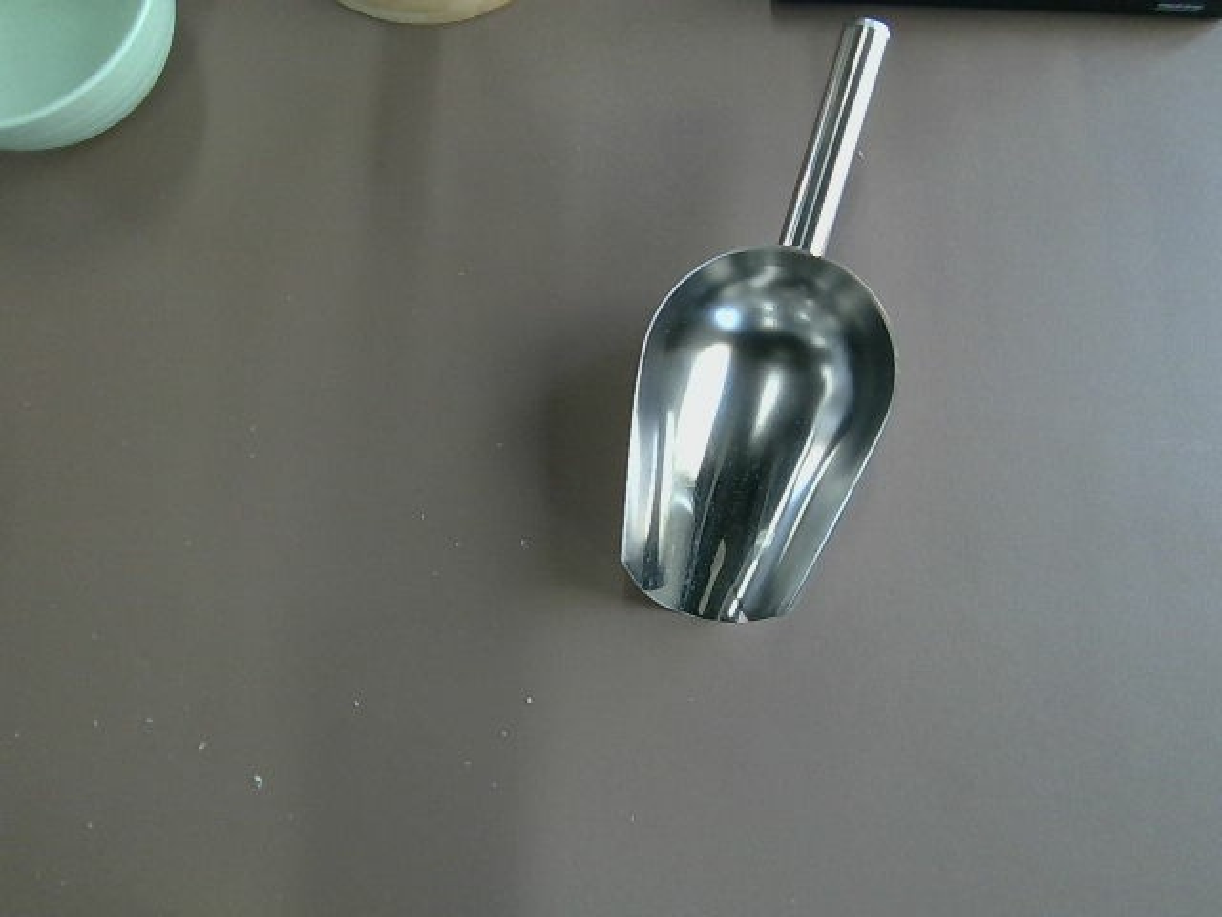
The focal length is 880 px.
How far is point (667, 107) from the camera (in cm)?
39.2
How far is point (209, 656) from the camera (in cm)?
36.1
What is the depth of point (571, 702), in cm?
35.5
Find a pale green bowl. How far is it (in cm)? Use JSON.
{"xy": [83, 48], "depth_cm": 39.5}
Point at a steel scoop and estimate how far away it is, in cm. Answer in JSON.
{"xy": [766, 373], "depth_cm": 35.4}
